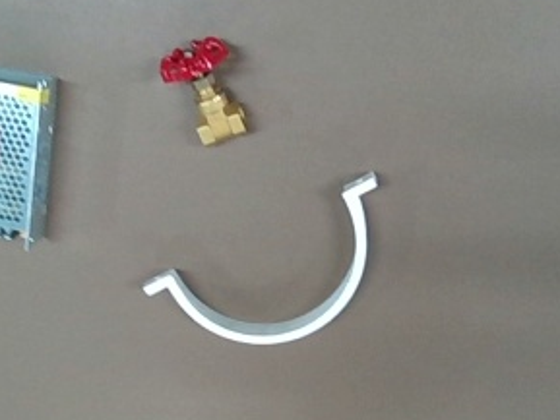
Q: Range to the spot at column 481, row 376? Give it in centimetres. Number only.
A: 61
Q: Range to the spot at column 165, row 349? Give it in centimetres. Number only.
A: 63
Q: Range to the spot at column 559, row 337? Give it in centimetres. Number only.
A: 60
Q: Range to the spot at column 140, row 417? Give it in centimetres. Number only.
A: 64
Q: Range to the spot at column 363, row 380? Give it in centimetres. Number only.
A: 62
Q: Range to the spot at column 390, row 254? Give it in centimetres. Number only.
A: 59
